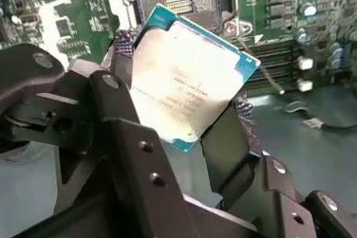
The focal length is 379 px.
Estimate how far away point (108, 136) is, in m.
0.089
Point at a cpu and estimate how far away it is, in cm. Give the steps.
Location: (192, 82)
Edge pixels: (132, 53), (225, 108)
Size in pixels = √((225 − 132)² + (108 − 53)²) = 108 px
Physical size ≈ 4.3 cm
Distance = focal length × physical size ÷ size in pixels = 379 × 4.3 ÷ 108 = 15.1 cm
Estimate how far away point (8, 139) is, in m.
0.100
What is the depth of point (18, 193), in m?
0.284
